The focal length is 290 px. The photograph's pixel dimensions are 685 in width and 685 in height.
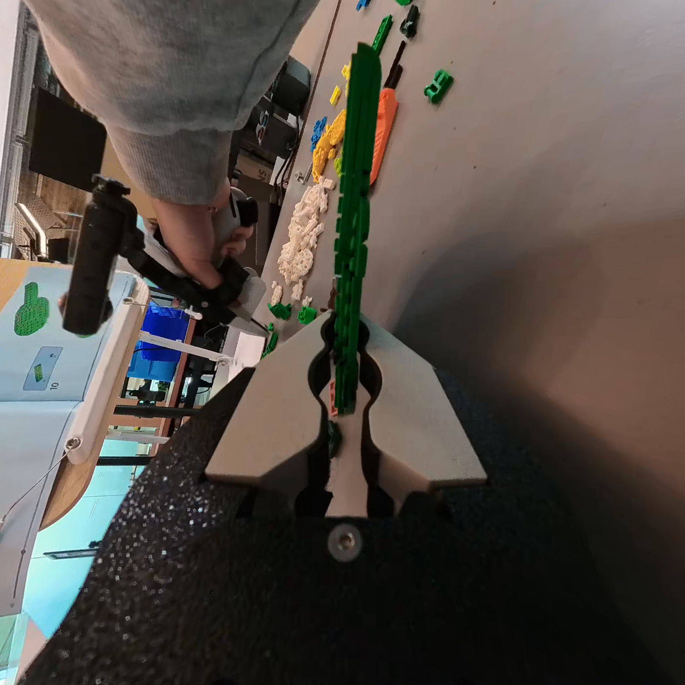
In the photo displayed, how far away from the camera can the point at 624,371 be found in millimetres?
77

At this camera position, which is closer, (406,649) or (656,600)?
(406,649)

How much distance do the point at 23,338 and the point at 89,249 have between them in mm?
230

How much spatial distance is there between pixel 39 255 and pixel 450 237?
1754mm

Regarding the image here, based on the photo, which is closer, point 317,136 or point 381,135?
point 381,135

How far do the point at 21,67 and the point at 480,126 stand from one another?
14.182 feet

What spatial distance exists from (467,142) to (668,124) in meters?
0.080

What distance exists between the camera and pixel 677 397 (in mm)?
68

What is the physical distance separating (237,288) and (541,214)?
0.247 m

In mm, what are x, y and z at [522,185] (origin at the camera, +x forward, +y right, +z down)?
(113, 71, -62)

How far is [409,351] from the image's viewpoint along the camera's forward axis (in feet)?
0.340

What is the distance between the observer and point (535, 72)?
11.9cm

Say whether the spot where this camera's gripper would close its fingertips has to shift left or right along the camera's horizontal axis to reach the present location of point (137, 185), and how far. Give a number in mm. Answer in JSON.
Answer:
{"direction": "left", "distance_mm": 141}

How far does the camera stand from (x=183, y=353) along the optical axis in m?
1.661

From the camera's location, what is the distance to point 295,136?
47.3 cm

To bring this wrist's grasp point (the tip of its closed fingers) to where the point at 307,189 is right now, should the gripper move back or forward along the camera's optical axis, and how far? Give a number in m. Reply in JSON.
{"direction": "forward", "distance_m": 0.182}

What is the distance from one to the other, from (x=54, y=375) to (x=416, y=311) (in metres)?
0.413

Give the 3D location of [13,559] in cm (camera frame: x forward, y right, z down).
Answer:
(25.2, -28.9, 19.0)

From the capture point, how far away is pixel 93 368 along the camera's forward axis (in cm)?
34.3

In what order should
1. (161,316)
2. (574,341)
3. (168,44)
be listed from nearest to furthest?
(574,341), (168,44), (161,316)

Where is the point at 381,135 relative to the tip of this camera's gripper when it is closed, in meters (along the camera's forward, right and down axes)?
(0.062, 0.029, -0.139)

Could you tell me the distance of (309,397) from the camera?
0.275 ft

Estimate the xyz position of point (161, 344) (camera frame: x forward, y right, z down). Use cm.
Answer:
(43.8, -27.5, 0.3)

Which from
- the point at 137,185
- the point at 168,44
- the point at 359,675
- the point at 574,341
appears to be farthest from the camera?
the point at 137,185

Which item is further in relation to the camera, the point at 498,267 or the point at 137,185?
the point at 137,185

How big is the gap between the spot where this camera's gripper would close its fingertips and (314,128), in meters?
0.354

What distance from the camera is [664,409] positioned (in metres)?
0.070
